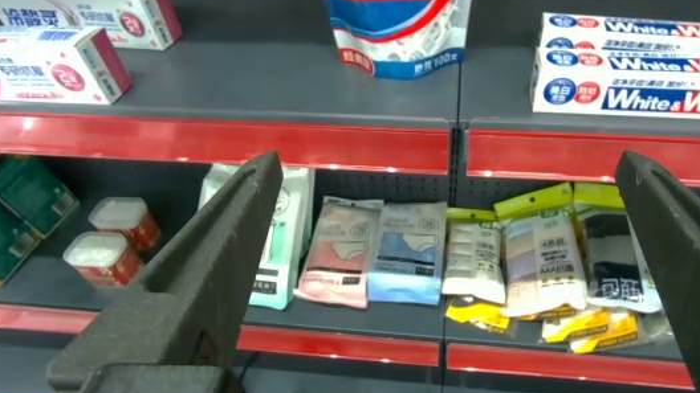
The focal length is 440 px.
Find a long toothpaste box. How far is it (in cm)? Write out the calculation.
Pixel: (57, 64)
Edges: (60, 28), (60, 102)
Size in the image = 102 − 28 = 74 px
Actual size ≈ 6.5 cm
Depth = focal length × actual size / size in the image = 440 × 6.5 / 74 = 38.6 cm
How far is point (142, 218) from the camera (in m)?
0.79
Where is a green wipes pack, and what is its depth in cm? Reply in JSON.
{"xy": [289, 234], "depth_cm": 72.3}
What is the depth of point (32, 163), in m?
0.80
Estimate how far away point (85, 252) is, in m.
0.73
